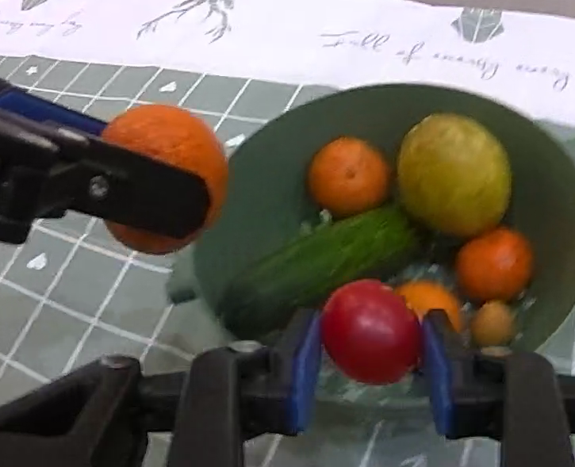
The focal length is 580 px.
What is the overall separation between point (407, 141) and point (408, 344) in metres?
0.193

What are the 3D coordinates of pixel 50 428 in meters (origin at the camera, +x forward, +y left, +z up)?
(0.082, 0.036, -0.030)

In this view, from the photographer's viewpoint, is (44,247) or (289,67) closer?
(44,247)

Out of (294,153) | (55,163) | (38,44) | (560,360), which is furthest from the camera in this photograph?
(38,44)

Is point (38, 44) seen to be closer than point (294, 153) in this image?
No

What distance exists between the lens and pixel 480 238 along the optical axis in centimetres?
31.1

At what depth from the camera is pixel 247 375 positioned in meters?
0.104

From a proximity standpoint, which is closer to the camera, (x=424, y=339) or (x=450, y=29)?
(x=424, y=339)

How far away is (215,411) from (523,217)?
0.279 meters

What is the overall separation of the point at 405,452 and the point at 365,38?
1.197 feet

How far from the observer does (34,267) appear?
1.327 ft

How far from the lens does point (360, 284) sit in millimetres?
150

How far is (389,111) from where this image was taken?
1.120 feet

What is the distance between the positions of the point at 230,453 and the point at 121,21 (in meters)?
0.627

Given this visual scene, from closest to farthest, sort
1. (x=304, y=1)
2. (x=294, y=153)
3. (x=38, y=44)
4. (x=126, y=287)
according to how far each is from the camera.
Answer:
(x=294, y=153) < (x=126, y=287) < (x=304, y=1) < (x=38, y=44)

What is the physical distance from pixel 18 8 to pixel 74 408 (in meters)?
0.767

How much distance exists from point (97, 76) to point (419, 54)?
1.007 ft

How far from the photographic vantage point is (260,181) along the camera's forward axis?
0.336m

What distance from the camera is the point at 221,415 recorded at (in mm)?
80

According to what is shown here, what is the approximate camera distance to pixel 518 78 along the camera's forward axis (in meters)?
0.444

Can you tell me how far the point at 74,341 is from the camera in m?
0.362

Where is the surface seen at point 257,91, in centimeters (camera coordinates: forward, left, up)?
(48.7, 2.6, 11.7)

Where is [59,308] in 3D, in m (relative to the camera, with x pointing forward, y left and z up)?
(0.379, 0.154, -0.052)
